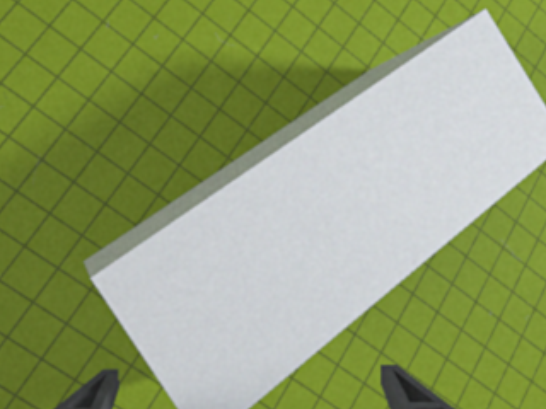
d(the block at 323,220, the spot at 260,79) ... 0.093 m
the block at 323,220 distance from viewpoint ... 0.160 m
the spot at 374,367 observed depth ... 0.244 m
